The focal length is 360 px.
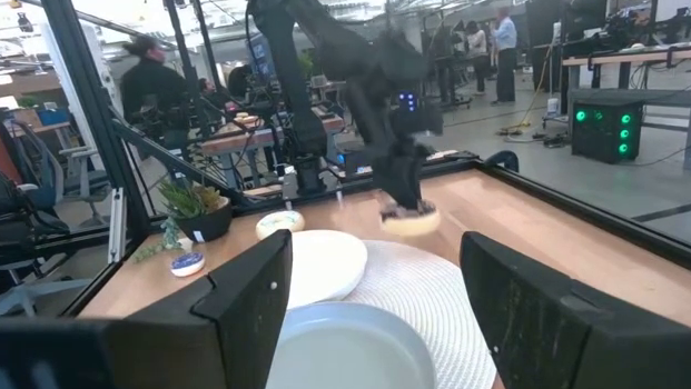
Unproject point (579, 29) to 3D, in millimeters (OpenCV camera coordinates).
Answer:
(2360, -1668, 3597)

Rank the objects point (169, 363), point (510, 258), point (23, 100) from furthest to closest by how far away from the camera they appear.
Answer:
point (23, 100)
point (510, 258)
point (169, 363)

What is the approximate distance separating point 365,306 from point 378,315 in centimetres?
1.6

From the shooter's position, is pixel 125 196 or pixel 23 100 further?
pixel 23 100

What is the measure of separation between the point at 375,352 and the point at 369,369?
1.7 cm

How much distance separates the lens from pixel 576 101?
3.35 m

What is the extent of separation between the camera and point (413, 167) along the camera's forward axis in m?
0.51

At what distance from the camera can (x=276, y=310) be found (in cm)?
9.0

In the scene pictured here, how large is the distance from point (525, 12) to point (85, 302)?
5039 millimetres

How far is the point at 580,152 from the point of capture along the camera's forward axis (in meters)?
3.39

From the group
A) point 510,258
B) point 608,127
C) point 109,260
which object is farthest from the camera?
point 608,127

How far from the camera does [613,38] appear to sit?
3.41m

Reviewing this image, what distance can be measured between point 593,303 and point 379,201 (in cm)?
63.7

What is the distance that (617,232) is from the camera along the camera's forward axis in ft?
1.50

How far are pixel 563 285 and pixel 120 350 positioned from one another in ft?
0.25

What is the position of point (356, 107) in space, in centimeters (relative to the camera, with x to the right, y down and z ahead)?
(1.5, -12.2, 50.5)

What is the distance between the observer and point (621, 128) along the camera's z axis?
3.00m

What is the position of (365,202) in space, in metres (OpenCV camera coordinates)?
(0.039, 0.016, 0.715)

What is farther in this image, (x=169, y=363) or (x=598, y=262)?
(x=598, y=262)

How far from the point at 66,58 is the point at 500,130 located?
4320 millimetres

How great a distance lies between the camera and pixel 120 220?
26.43 inches

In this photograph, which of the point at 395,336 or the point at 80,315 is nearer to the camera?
the point at 395,336

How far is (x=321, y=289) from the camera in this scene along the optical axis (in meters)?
0.41
